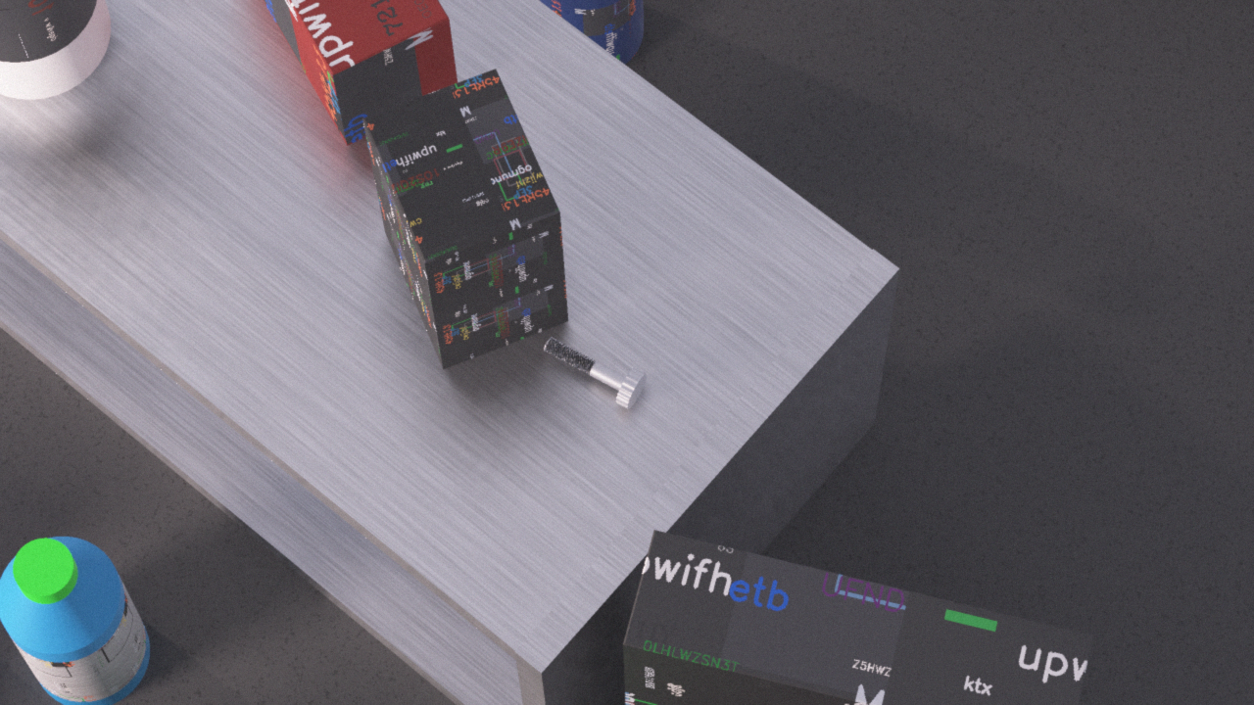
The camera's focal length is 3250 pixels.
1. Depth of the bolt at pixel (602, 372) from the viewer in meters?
1.55 m
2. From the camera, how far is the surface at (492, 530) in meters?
1.53 m
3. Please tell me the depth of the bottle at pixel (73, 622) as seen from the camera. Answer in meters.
1.62 m
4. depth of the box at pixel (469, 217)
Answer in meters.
1.45 m
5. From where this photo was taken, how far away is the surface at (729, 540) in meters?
1.66 m
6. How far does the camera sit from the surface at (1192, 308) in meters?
1.80 m
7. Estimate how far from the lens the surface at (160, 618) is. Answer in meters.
1.74 m
